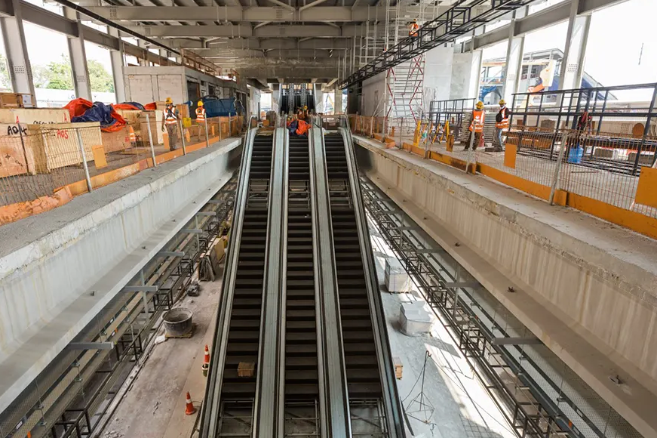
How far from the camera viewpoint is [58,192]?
4.36 meters

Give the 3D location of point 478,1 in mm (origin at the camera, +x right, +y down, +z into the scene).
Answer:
(3092, -4512, 7761)

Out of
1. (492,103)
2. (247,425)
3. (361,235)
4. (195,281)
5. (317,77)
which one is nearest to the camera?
(247,425)

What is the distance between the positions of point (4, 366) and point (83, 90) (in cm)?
1974

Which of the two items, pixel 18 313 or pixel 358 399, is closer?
pixel 18 313

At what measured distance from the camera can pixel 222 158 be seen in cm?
1255

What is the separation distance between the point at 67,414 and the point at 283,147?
392 inches

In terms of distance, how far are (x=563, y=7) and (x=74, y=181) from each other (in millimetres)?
17832

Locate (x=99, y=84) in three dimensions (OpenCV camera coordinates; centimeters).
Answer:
(-2329, -1363, 3494)

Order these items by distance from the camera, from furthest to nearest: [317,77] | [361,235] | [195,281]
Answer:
1. [317,77]
2. [195,281]
3. [361,235]

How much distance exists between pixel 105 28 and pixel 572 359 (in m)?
27.0

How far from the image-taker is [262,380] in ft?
19.8

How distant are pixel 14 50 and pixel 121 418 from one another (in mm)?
14923

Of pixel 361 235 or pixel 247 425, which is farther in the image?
pixel 361 235

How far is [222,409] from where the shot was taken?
20.5 feet

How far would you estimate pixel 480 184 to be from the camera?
6022 millimetres

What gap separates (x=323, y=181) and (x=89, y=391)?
25.9ft

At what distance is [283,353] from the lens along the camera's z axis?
256 inches

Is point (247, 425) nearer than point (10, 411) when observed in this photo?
No

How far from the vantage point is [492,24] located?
21.2 metres

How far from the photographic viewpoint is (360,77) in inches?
830

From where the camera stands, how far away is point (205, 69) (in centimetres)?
3396

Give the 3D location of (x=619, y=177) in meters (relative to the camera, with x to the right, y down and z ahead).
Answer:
(4.73, -0.68, 6.26)
